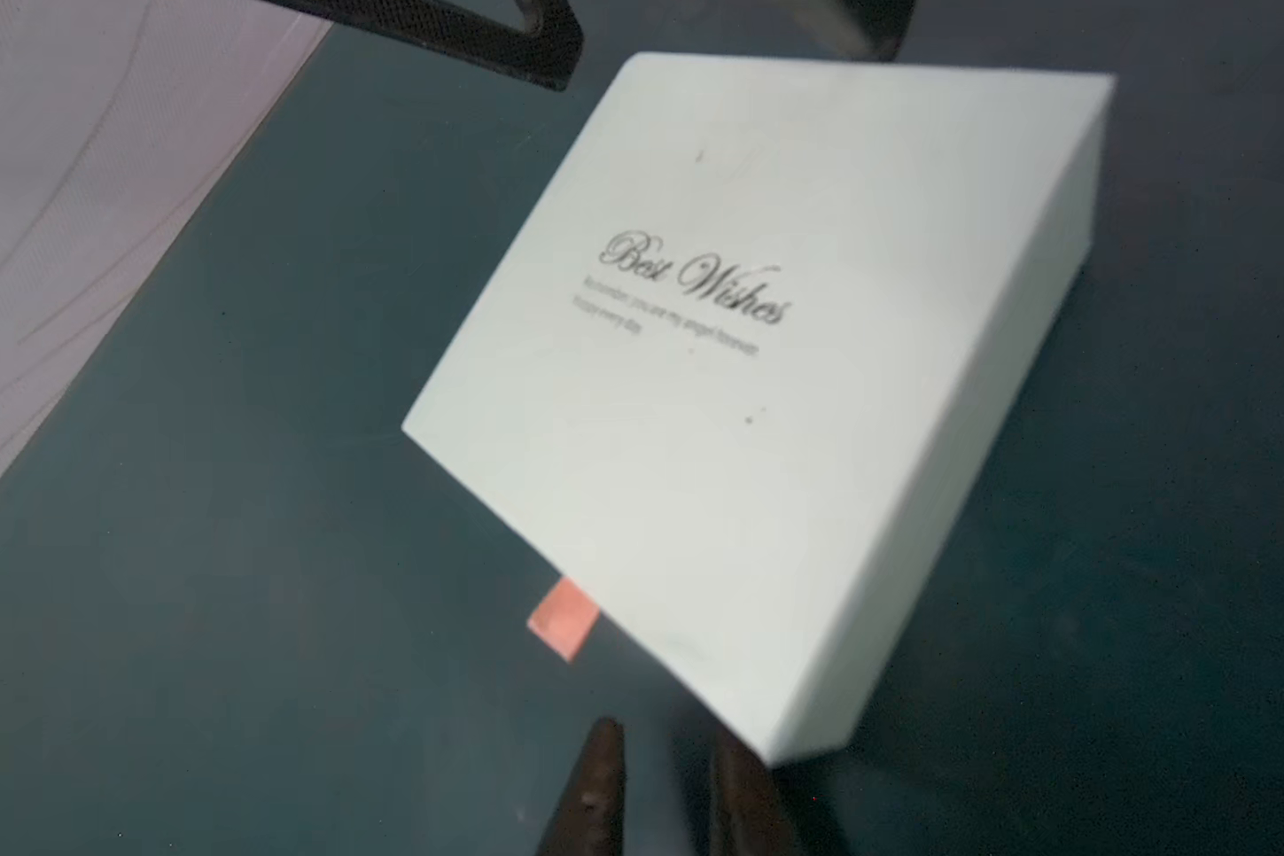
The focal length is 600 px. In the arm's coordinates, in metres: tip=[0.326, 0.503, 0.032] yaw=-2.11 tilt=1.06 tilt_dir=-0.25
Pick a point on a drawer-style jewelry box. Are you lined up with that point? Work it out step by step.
Drawer-style jewelry box: at (755, 372)
Going straight down, the gripper lands at: (710, 768)
Gap right in the picture: about 0.025 m
Gap up in the picture: about 0.050 m
Picture right, in the arm's axes = (cos(yaw), sin(yaw)) = (cos(-2.11), sin(-2.11)) = (-0.513, -0.858)
Picture up, in the arm's axes = (-sin(yaw), cos(yaw)) = (0.858, -0.513)
Move = gap right * picture right + gap up * picture up = 0.025 * (-0.513, -0.858) + 0.050 * (0.858, -0.513) = (0.030, -0.047) m
New position = tip + move = (0.326, 0.503) + (0.030, -0.047) = (0.356, 0.456) m
Distance to move = sqrt(0.030^2 + (-0.047)^2) = 0.056 m
Lined up (within 0.02 m)? 0.056 >= 0.02, so no
